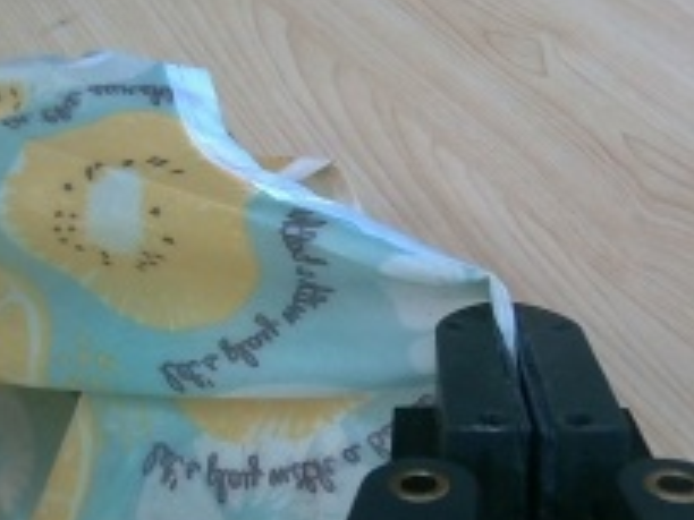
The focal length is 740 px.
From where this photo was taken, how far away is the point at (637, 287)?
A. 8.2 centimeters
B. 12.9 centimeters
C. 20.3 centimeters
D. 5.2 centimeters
C
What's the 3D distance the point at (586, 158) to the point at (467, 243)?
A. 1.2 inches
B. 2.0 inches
B
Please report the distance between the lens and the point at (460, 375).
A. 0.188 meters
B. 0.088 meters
B
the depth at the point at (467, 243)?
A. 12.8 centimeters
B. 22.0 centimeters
B
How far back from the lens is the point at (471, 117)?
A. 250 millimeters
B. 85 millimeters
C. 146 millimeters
A
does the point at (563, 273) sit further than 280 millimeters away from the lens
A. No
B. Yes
A
